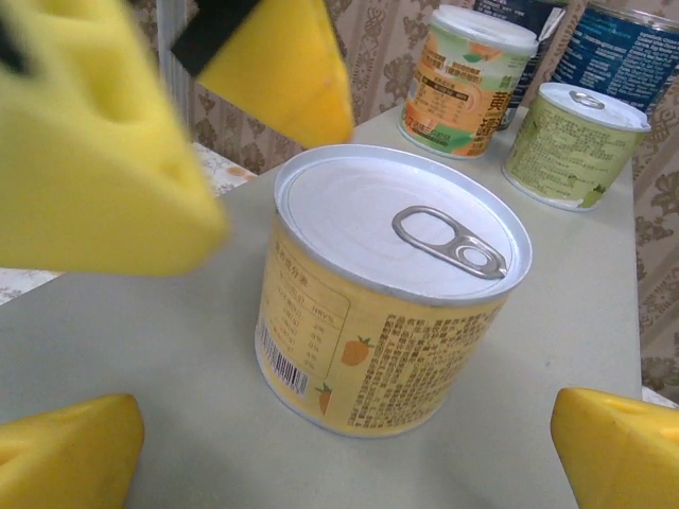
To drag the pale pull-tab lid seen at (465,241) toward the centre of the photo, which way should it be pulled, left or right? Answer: left
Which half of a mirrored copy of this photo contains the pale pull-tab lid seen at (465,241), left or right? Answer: left
